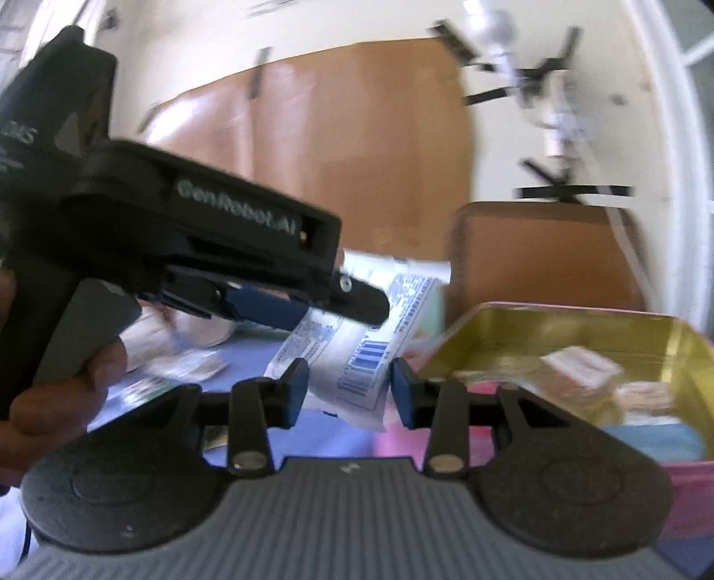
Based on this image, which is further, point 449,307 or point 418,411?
point 449,307

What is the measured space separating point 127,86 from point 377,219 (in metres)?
0.864

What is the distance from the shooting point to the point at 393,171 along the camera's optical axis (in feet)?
1.729

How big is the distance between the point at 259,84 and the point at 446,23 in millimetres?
385

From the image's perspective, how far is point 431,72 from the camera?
0.471m

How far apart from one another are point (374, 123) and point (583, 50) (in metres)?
0.447

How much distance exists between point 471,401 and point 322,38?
2.227 ft

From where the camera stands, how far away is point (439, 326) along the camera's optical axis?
48.2 centimetres

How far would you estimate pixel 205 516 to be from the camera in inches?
1.57

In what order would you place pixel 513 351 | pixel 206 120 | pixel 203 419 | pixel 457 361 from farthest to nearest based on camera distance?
pixel 206 120, pixel 513 351, pixel 457 361, pixel 203 419

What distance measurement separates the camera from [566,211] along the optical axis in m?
0.439

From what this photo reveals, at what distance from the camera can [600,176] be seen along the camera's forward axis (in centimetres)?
42.5

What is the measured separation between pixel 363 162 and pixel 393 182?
0.063 meters

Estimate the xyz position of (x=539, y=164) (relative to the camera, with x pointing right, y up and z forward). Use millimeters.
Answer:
(315, 201, 457)

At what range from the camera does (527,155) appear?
0.461 meters

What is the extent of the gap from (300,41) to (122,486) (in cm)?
72.0

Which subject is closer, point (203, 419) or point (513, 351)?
point (203, 419)

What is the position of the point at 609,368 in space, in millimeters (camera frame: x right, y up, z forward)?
(274, -86, 261)

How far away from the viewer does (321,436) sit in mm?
270

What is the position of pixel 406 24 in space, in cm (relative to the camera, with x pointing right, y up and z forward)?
(10.7, 48.5, 46.8)

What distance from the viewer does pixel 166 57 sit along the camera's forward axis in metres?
0.634

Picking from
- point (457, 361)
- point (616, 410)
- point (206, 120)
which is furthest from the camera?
point (206, 120)
